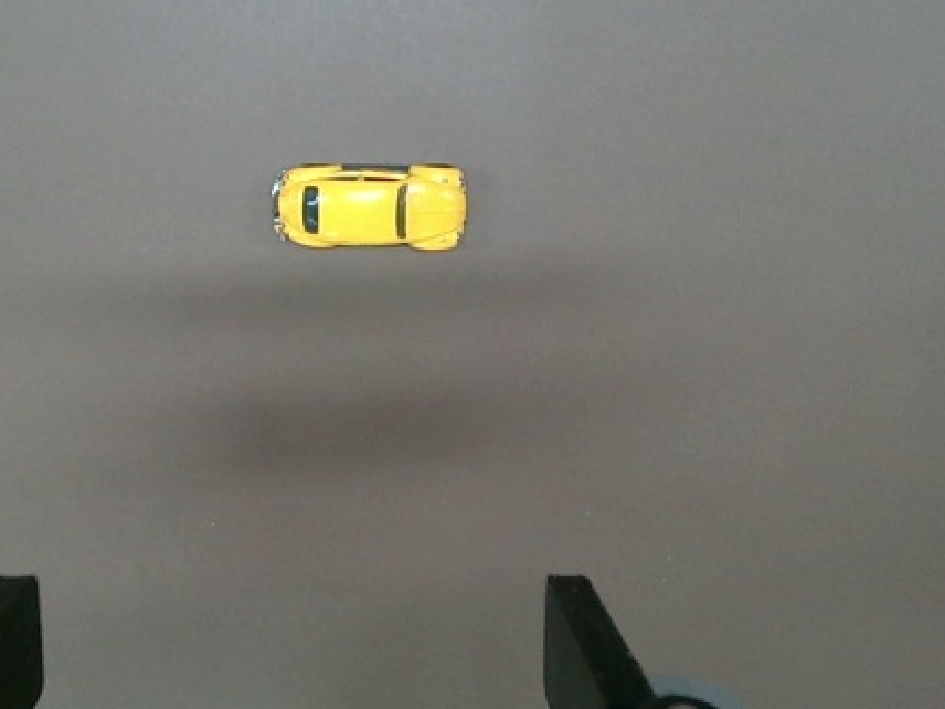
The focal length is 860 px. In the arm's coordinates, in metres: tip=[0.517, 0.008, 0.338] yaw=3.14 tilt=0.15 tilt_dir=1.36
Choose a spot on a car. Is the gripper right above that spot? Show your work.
Car: at (330, 206)
Going straight down, the gripper lands at: (347, 247)
Offset right in the picture ≈ -0.009 m
Offset up in the picture ≈ 0.025 m
Picture right, in the arm's axes = (cos(yaw), sin(yaw)) = (cos(3.14), sin(3.14)) = (-1.000, 0.002)
Picture up, in the arm's axes = (-sin(yaw), cos(yaw)) = (-0.002, -1.000)
Move = offset right × picture right + offset up × picture up = -0.009 × (-1.000, 0.002) + 0.025 × (-0.002, -1.000) = (0.009, -0.025) m
New position = tip + move = (0.517, 0.008) + (0.009, -0.025) = (0.526, -0.017) m
Length of the move = √(0.009² + (-0.025)²) = 0.027 m
Lined up (within 0.02 m)? 0.027 ≥ 0.02, so no
